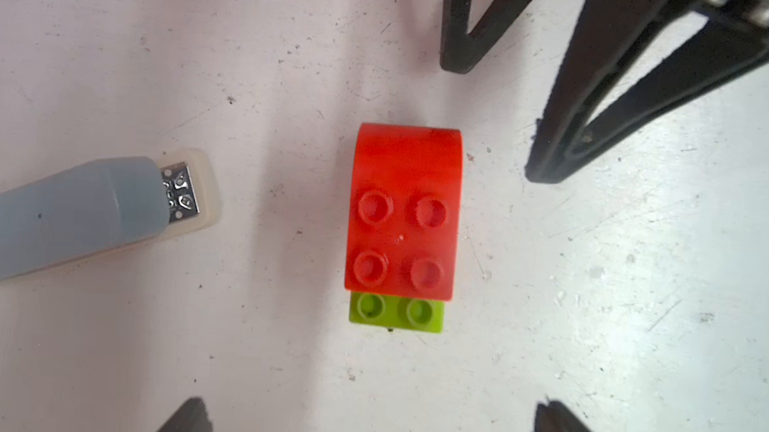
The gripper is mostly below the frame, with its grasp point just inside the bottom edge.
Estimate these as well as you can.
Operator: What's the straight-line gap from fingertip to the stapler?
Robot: 0.15 m.
